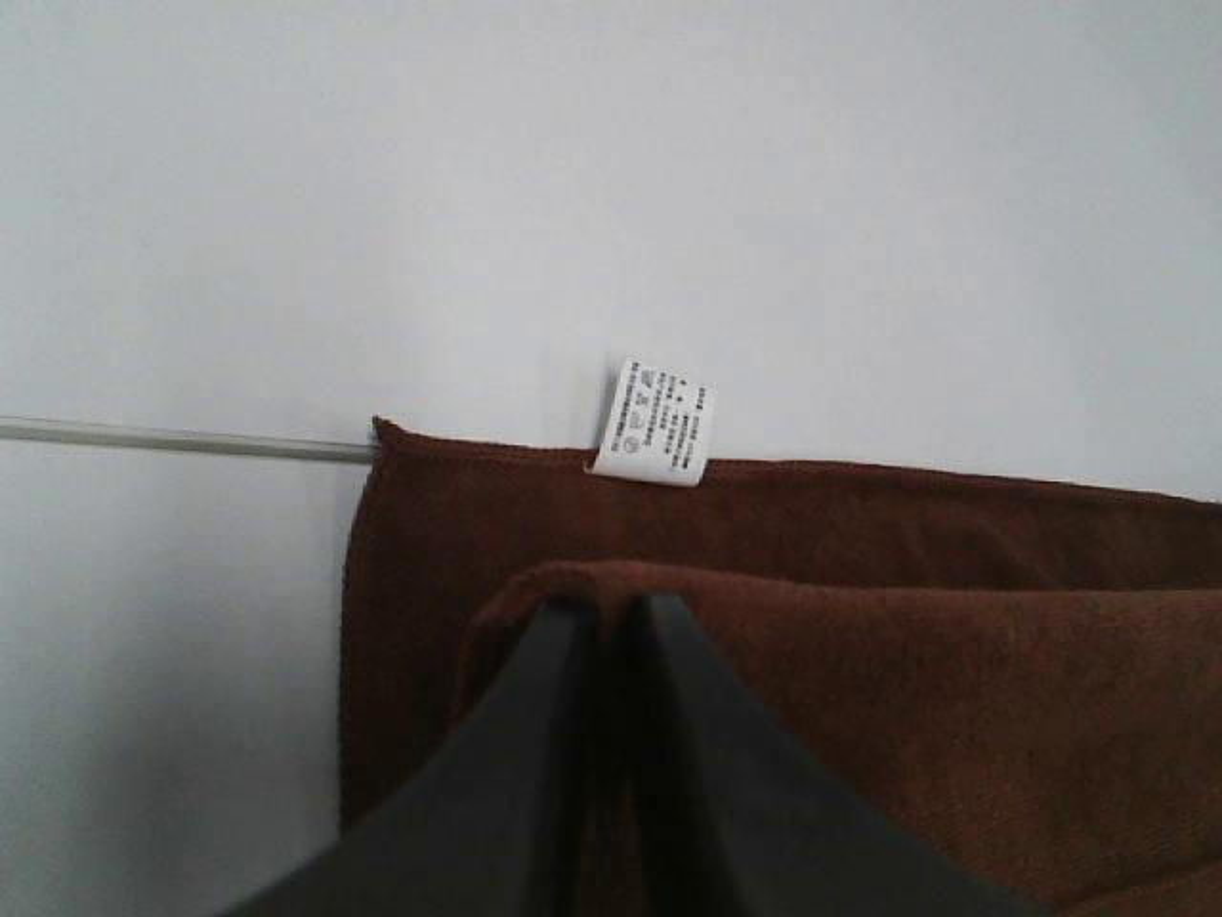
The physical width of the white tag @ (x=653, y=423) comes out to 1.0 in.
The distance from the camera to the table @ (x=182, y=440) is 7.3 in.
